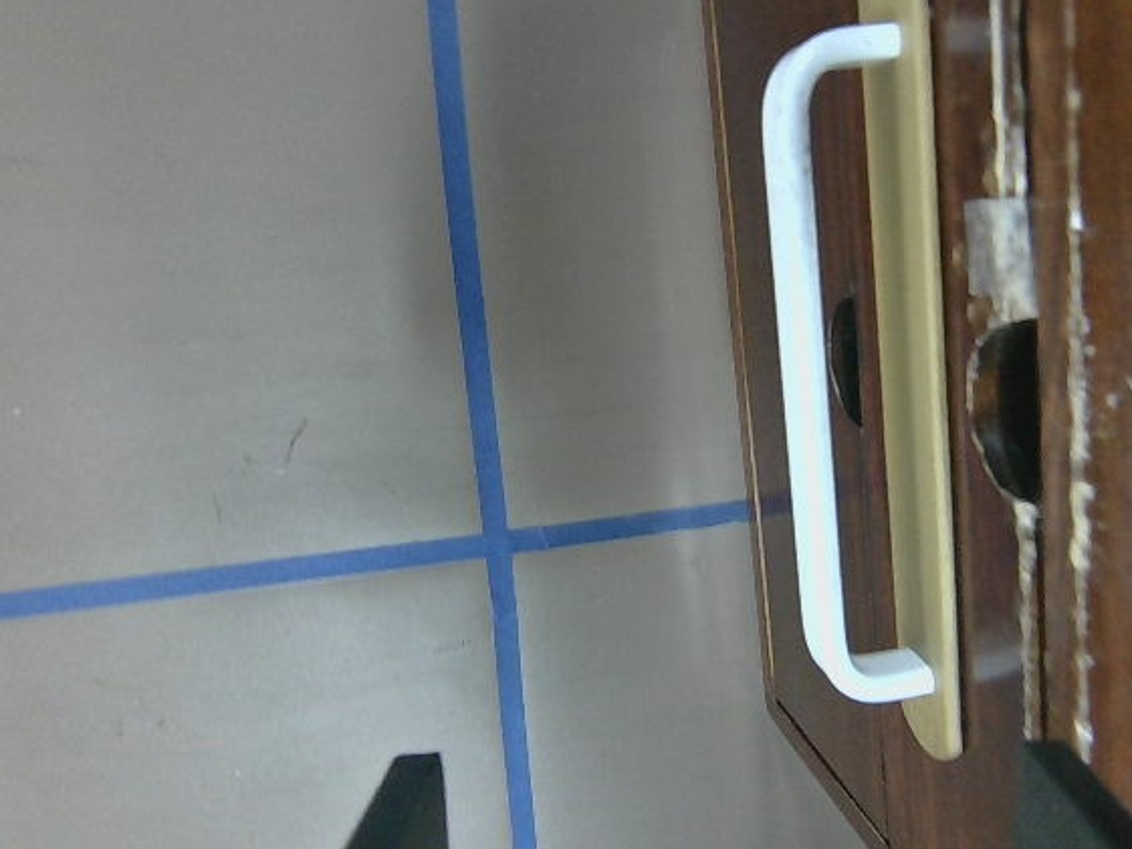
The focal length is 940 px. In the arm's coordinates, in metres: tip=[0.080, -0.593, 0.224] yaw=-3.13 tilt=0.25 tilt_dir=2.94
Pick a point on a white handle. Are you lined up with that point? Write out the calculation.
White handle: pixel (880, 676)
Where the gripper would land: (547, 486)
Error right in the image ≈ 0.064 m
Error up in the image ≈ -0.020 m
Image right, in the arm's axes = (cos(yaw), sin(yaw)) = (cos(-3.13), sin(-3.13)) = (-1.000, -0.012)
Image up, in the arm's axes = (-sin(yaw), cos(yaw)) = (0.012, -1.000)
Move = error right × image right + error up × image up = 0.064 × (-1.000, -0.012) + (-0.020) × (0.012, -1.000) = (-0.064, 0.019) m
Goal = tip + move = (0.080, -0.593) + (-0.064, 0.019) = (0.016, -0.574) m
Length of the move = √((-0.064)² + 0.019²) = 0.067 m
Lined up (within 0.02 m)? 0.067 ≥ 0.02, so no
